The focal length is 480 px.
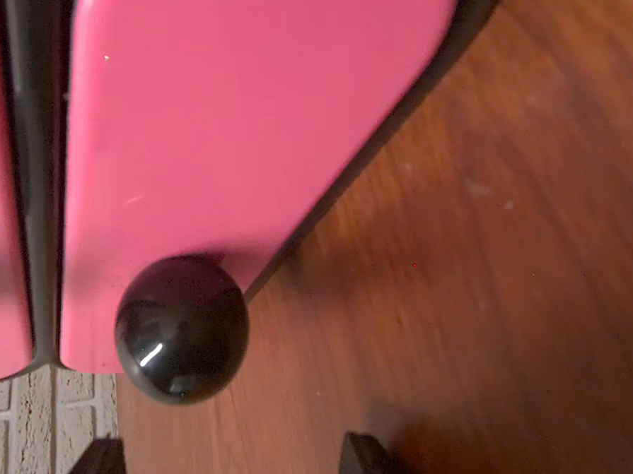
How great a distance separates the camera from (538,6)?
0.07 m

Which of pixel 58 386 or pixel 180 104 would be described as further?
pixel 58 386

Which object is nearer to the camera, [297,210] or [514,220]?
[514,220]

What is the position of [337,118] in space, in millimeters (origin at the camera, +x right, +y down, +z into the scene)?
(3, -18, 76)

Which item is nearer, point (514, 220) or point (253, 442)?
point (514, 220)

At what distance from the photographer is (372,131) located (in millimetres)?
82

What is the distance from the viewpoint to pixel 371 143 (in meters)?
0.09

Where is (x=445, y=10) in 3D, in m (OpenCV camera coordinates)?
(0.016, -0.028, 0.064)

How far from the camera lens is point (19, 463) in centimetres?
46.6

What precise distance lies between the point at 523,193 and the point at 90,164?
6.3 cm

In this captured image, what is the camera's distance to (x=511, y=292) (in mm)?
72

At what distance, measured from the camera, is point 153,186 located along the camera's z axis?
7.8 centimetres

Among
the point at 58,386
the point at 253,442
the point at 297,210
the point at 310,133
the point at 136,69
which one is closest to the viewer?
the point at 136,69

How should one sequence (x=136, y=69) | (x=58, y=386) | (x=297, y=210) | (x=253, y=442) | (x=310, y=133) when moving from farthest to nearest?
(x=58, y=386), (x=253, y=442), (x=297, y=210), (x=310, y=133), (x=136, y=69)

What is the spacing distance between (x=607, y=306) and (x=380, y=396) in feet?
0.16

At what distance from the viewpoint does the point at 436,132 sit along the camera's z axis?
8.3 centimetres

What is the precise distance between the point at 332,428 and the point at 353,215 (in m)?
0.05

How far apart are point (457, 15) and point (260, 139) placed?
33 mm

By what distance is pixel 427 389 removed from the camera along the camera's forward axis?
8.7 cm

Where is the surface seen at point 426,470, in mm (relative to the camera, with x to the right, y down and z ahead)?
(18, 37, 88)

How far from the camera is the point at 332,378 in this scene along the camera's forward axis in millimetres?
113

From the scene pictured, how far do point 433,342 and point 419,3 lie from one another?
51mm

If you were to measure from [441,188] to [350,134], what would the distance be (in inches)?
0.68
